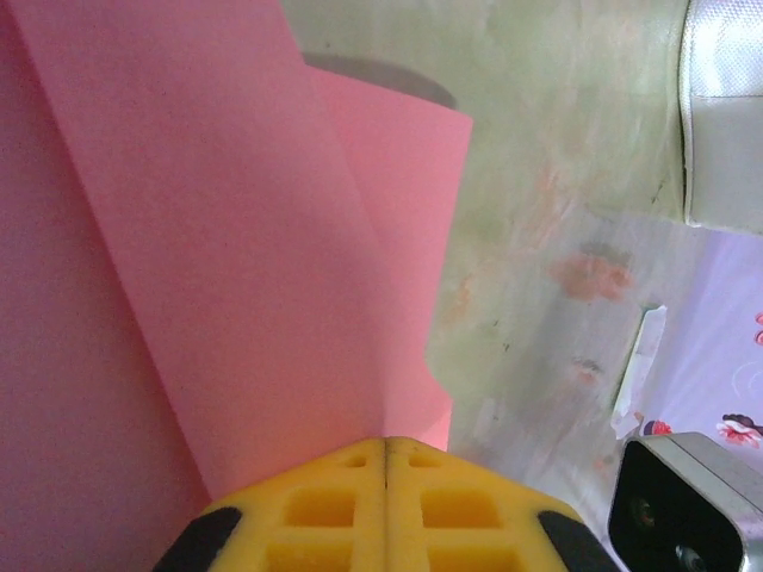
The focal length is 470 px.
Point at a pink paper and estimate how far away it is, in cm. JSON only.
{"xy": [194, 122], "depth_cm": 5.6}
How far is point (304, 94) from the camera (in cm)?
6.6
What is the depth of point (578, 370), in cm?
24.3
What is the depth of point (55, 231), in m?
0.05
